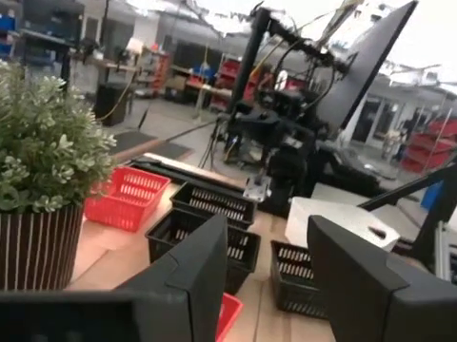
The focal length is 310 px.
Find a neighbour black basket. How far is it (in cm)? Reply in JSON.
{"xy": [232, 207], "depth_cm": 58.0}
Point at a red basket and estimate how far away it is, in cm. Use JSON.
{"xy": [120, 209], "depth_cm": 46.2}
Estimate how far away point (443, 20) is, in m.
3.120
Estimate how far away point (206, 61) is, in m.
4.007
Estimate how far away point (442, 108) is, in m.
3.320
